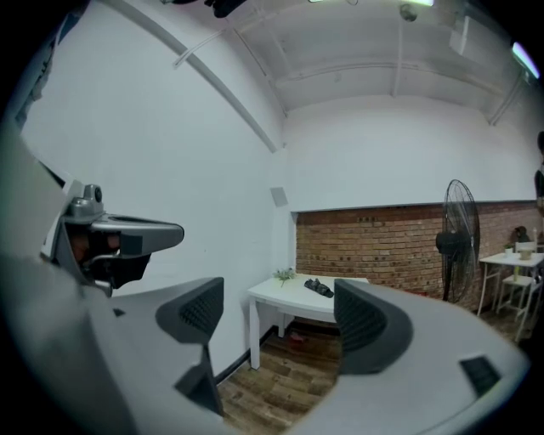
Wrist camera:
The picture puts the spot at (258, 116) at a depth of 106 cm.
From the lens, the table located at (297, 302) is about 61 cm away.
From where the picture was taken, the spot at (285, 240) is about 130 cm away.
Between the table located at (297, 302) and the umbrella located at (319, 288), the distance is 18 cm.
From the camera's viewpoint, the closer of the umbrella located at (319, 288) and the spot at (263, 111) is the umbrella located at (319, 288).
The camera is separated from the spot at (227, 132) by 80 cm.
